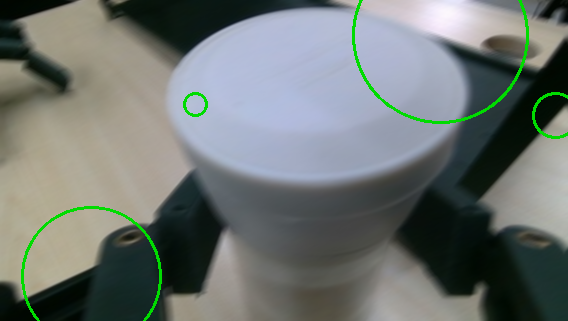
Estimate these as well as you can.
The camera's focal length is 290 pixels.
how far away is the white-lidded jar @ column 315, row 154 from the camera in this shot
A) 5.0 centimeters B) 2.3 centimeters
A
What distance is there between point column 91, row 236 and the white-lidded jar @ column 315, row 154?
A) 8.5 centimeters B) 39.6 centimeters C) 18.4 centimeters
C
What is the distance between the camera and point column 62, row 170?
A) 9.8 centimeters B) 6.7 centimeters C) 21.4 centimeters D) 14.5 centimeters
C
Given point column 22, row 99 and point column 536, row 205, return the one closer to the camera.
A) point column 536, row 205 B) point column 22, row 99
A
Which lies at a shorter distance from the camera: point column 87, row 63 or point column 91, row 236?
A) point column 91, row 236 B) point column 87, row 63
A
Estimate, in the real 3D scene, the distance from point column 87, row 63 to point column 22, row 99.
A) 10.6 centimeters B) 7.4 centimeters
B
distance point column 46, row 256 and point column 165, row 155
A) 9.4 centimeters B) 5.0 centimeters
A
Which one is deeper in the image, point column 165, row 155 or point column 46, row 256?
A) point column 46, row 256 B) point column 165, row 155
B
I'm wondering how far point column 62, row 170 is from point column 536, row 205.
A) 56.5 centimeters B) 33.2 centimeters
B
